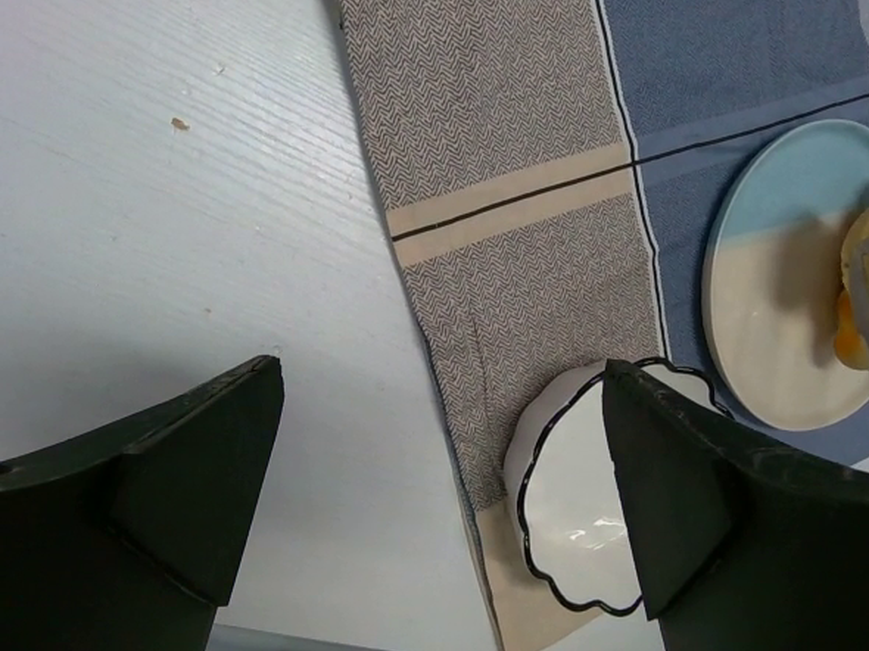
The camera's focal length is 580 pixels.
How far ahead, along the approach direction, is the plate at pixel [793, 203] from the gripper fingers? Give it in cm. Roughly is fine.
21
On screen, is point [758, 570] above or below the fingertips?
below
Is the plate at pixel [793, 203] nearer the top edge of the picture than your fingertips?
yes
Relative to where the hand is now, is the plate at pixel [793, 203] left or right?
right
